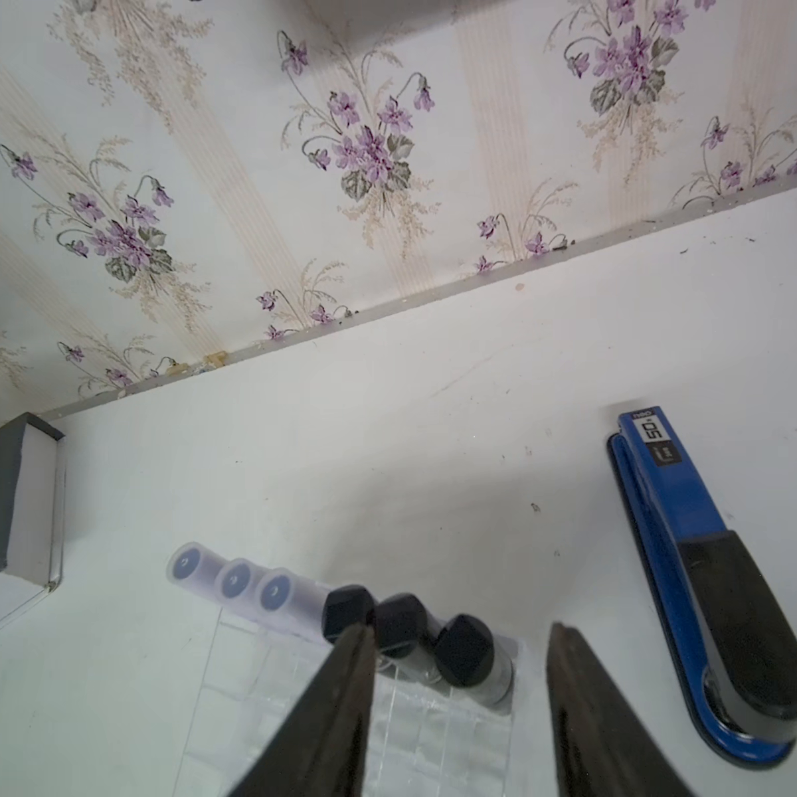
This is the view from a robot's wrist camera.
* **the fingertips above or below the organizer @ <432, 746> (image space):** above
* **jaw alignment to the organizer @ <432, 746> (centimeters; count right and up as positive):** -1, -15
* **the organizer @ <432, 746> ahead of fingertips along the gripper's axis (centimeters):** 6
